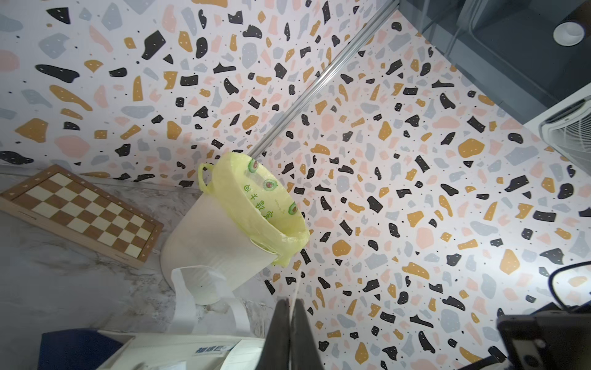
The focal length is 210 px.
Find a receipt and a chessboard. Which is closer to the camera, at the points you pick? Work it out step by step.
Receipt: at (296, 288), depth ≈ 74.0 cm
Chessboard: at (80, 208), depth ≈ 41.4 cm
Depths: 41.4 < 74.0
Closer: chessboard
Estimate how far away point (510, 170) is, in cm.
58.8
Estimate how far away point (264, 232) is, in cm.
41.0
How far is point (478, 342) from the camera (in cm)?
56.9
